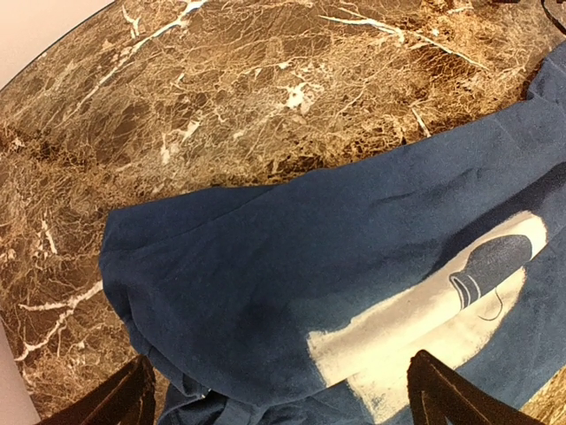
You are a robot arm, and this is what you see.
Q1. For this image, determine the depth of the surface at column 353, row 321. I need it in centimeters. Answer in a sentence.
A1. It's roughly 15.7 centimeters from the lens.

Q2. Kindly provide the distance between the surface at column 353, row 321 and the surface at column 309, row 84. I need it in centimeters. Tell me briefly.
A2. About 18.2 centimeters, straight-line.

Q3. Along the camera's depth axis, how much farther is the surface at column 93, row 377 than the surface at column 193, row 246, in centimeters? Answer in a sentence.
A3. That's about 3.3 centimeters.

Q4. So how far away from us is the surface at column 309, row 84 in this picture, in centimeters? Tell me briefly.
A4. Depth: 23.2 centimeters.

Q5. Camera-to-surface at column 480, row 133 range, in centimeters? Answer in a sentence.
A5. It's 19.4 centimeters away.

Q6. What's the camera's distance to the surface at column 202, row 271, in centimeters? Tell me briefly.
A6. Maybe 17.8 centimeters.

Q7. how far away is the surface at column 480, row 133 from the surface at column 193, row 246
I need it in centimeters. Answer in a sentence.
A7. I'd say 22.7 centimeters.

